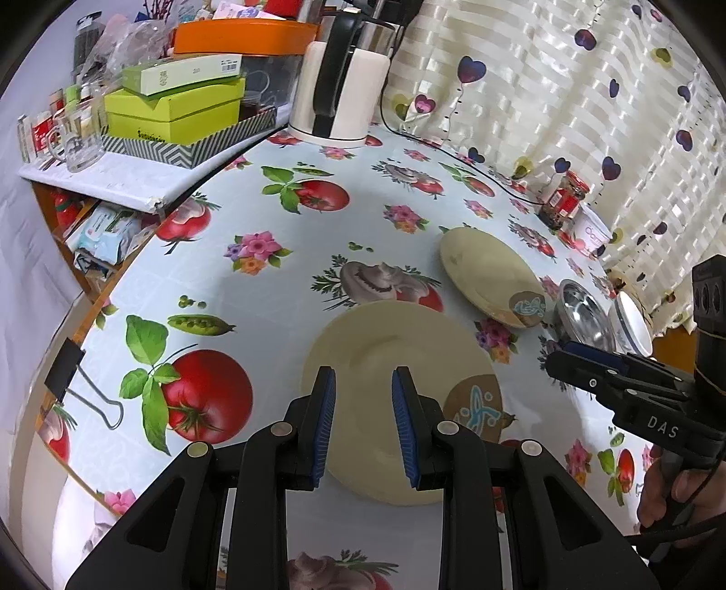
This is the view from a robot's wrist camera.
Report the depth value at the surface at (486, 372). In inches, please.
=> 7.9 in
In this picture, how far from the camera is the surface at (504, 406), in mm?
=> 210 mm
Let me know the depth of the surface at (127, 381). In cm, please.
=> 14.1 cm
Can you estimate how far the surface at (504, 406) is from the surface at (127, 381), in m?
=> 0.302 m
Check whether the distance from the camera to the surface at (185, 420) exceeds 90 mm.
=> yes
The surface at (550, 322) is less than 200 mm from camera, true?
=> no
